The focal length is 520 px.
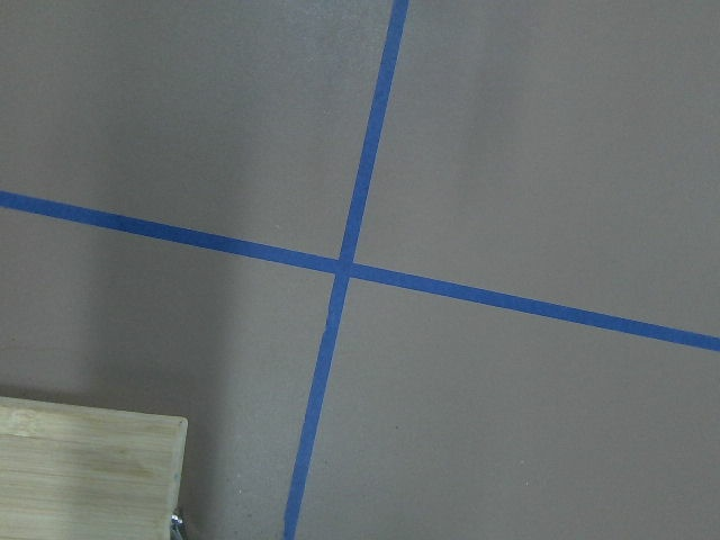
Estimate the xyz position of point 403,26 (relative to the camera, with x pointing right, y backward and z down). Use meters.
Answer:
(0.029, -0.347, -0.162)

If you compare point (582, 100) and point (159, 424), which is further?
point (582, 100)

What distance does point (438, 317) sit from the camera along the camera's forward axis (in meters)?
0.366

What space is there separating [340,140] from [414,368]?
0.546ft

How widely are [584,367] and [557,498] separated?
0.331 ft

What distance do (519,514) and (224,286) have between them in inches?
10.70

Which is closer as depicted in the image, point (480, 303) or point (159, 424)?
point (159, 424)

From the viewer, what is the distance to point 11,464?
32.7 centimetres

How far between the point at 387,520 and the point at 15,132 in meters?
0.362

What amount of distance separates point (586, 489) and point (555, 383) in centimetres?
8.7

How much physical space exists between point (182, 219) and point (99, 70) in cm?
10.7

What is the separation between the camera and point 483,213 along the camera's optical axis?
0.363 meters

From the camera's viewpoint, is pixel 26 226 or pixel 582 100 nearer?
pixel 26 226

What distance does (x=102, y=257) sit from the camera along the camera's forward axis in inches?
13.38

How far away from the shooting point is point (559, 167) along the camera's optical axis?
36.6 centimetres

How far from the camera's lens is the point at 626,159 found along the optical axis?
1.214 feet

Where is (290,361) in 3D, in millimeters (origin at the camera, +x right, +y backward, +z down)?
(-48, -358, 64)

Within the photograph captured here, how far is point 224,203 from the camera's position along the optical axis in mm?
345

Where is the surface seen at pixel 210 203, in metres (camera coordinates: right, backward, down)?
(-0.099, -0.344, -0.043)

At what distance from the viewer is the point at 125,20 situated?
330 mm

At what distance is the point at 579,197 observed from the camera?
36.9 cm
